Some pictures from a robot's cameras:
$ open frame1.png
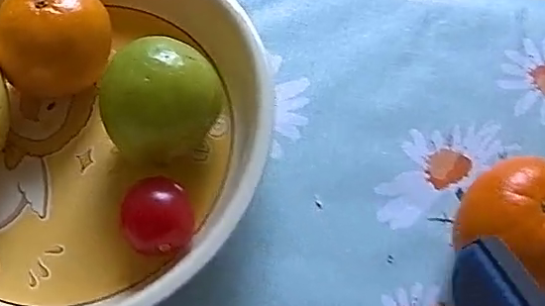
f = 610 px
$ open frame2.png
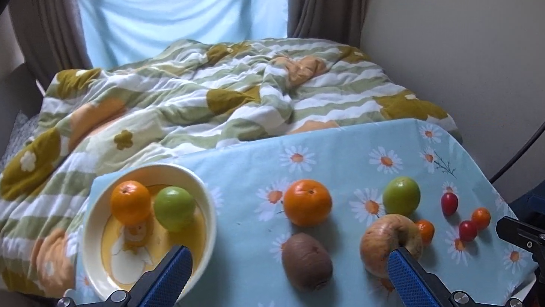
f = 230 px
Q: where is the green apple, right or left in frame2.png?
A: right
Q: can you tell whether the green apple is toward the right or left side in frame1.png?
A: left
